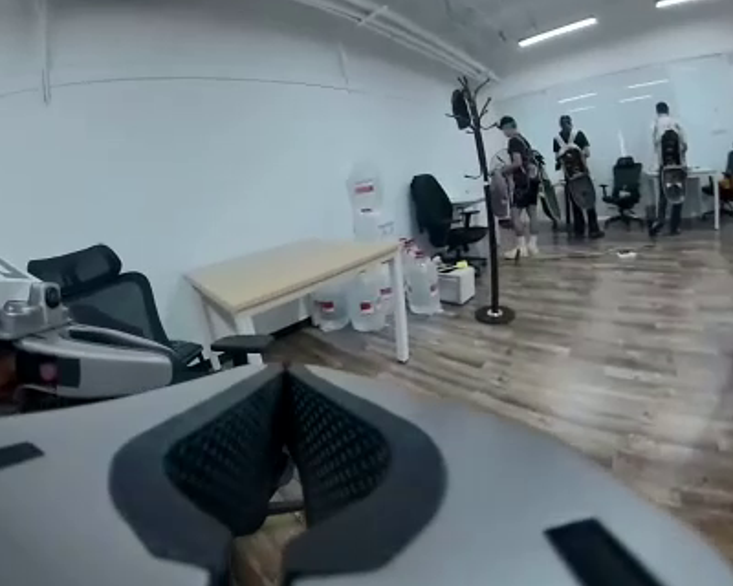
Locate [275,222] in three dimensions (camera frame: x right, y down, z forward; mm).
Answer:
(-689, -536, 2004)

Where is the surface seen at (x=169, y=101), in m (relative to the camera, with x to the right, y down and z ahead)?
(-1.259, -1.248, 1.230)

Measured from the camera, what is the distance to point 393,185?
2959 mm

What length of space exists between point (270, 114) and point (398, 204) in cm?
171.7

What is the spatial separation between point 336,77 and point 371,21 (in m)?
0.685

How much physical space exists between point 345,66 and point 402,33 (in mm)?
801

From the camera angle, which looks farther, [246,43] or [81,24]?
[246,43]

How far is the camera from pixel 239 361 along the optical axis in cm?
83.4

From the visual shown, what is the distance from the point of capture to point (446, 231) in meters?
3.063

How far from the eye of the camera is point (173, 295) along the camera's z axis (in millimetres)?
1533

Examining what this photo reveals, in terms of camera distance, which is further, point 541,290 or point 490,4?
point 490,4

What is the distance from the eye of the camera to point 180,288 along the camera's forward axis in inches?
61.51

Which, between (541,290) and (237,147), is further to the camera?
(541,290)

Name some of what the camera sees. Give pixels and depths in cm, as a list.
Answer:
- chair (110, 293): 75.2 cm

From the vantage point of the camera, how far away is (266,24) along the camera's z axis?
1.580 meters

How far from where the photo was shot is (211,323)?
1.754 meters

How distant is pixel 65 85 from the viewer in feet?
2.324

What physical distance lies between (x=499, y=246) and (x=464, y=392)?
2.768m
